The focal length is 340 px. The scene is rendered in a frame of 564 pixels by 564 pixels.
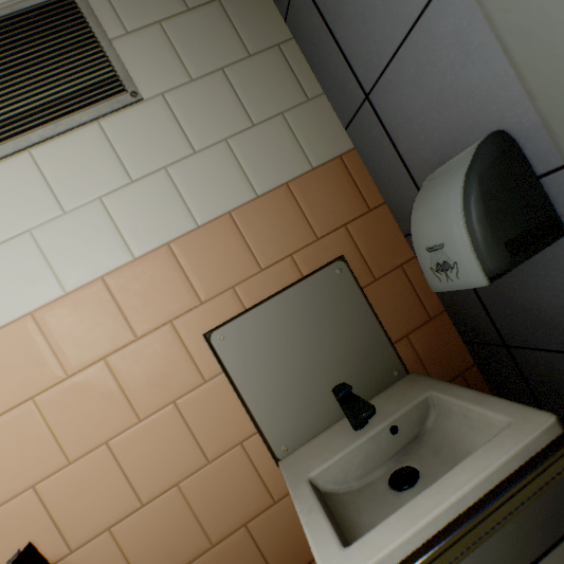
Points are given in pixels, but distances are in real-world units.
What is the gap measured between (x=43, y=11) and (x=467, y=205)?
1.54 meters

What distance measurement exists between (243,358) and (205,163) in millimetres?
732

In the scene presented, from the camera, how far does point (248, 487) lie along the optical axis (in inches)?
46.5

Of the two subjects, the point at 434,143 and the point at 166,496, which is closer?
the point at 434,143

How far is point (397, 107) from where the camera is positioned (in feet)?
3.52

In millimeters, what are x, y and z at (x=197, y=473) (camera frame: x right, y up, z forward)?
(-295, -667, 1157)

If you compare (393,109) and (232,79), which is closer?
(393,109)

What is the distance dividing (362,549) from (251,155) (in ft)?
4.04

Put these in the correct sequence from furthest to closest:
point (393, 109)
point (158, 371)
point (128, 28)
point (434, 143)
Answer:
point (128, 28) → point (158, 371) → point (393, 109) → point (434, 143)

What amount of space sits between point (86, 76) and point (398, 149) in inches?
44.2

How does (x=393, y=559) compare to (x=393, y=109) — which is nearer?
(x=393, y=559)

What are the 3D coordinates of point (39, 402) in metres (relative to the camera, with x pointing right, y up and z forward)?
(-0.80, -0.40, 1.09)

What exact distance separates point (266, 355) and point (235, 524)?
0.60 metres

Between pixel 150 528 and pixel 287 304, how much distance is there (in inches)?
35.0

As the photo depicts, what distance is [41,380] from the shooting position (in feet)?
3.61

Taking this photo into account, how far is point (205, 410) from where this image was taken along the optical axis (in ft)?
3.88

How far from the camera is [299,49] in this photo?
1375 mm

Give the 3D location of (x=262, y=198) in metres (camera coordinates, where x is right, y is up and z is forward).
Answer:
(-0.07, 0.32, 1.29)

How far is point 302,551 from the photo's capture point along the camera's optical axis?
1.19 m

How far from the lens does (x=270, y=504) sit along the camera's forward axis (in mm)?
1188

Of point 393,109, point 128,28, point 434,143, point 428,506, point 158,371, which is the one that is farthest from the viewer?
point 128,28

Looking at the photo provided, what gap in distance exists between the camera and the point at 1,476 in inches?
41.5

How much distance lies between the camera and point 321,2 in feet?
3.75
